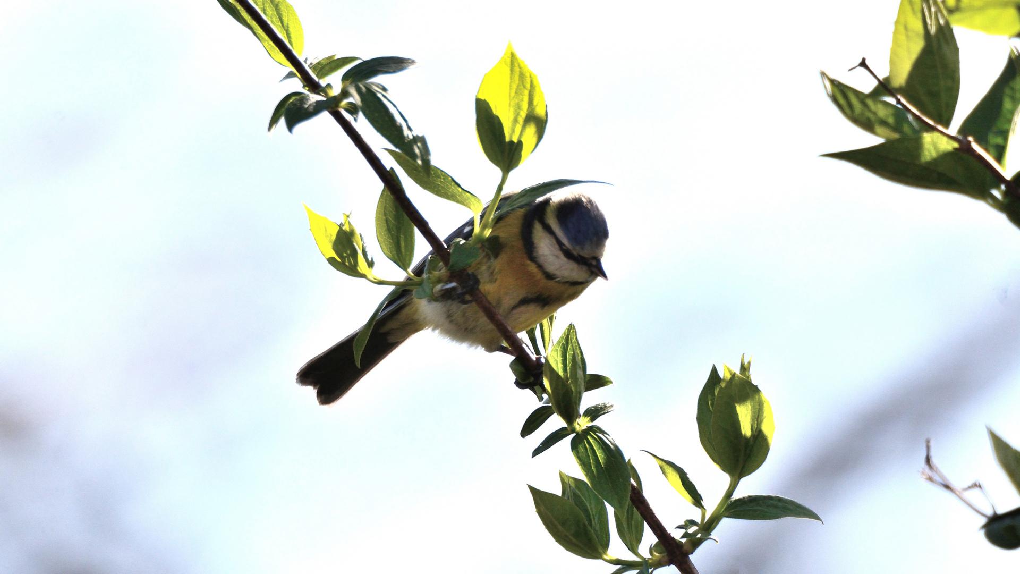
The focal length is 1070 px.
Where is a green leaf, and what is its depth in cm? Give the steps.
Pixel: (922, 165)
Edge pixels: (824, 154), (994, 181)
Size in pixels = sqrt((994 - 824)^2 + (181 - 154)^2) = 172 px
Real size ≈ 4.8 cm
Distance = focal length * real size / size in pixels = 1070 * 4.8 / 172 = 29.9 cm
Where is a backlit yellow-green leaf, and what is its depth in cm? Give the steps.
Pixel: (510, 112)
Edge pixels: (506, 171), (511, 45)
Size in pixels = sqrt((511 - 506)^2 + (171 - 45)^2) = 126 px
Real size ≈ 4.5 cm
Distance = focal length * real size / size in pixels = 1070 * 4.5 / 126 = 38.2 cm
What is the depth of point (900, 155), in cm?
29.7
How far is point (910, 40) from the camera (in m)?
0.302
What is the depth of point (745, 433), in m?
0.406
